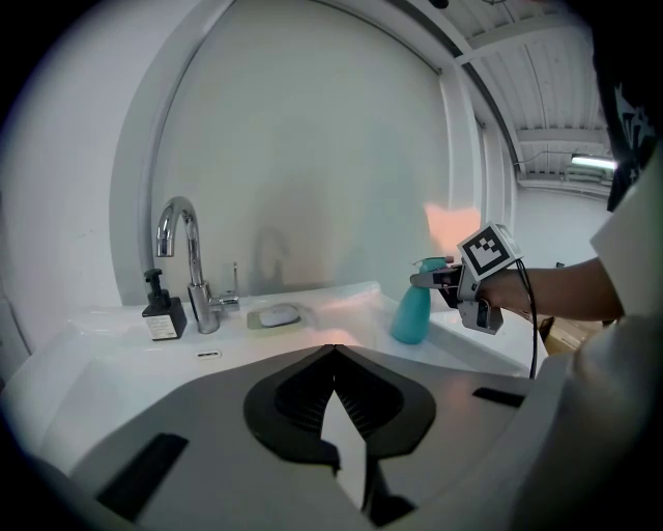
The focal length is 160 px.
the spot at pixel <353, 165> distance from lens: 56 cm
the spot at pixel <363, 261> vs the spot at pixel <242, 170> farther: the spot at pixel <363, 261>
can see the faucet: yes
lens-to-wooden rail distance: no wooden rail in this image
